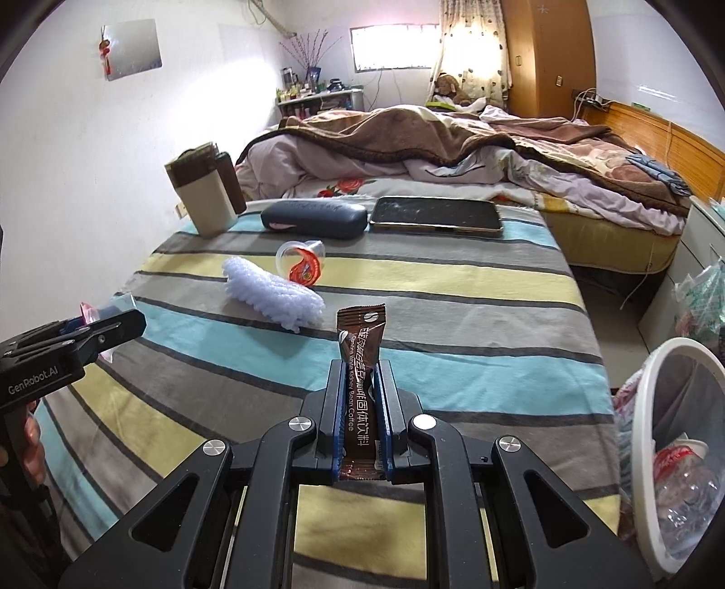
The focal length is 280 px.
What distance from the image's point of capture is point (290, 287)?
0.208m

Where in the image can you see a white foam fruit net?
(272, 295)

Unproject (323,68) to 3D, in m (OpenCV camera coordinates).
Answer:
(-0.310, -2.286, 2.037)

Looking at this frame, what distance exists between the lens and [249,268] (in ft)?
0.767

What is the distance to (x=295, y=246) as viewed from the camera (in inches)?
9.52

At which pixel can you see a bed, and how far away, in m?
(453, 150), 0.712 m

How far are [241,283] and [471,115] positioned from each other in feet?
6.245

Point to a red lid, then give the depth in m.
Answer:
[302,263], 0.264 m

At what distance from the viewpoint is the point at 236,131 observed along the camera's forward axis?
5.375 ft

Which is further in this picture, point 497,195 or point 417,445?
point 497,195

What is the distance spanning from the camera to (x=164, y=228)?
123.4cm

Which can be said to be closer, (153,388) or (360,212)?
(153,388)

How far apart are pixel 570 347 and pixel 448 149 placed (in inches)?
30.05

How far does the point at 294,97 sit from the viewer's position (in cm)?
204.5

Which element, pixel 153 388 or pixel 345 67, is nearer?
pixel 153 388

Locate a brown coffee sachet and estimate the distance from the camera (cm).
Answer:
(360,345), 12.8 cm

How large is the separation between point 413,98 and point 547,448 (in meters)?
2.874

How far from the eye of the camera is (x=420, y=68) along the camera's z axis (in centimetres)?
187.9

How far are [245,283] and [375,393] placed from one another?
6.53 inches

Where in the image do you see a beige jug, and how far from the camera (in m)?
(204, 195), 0.330 m

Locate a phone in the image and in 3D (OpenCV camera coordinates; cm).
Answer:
[437,215], at (9.8, -10.0, 31.0)

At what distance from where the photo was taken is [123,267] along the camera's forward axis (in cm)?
100.5

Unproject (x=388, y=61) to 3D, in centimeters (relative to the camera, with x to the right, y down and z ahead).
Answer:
(31.1, -226.4, 190.7)
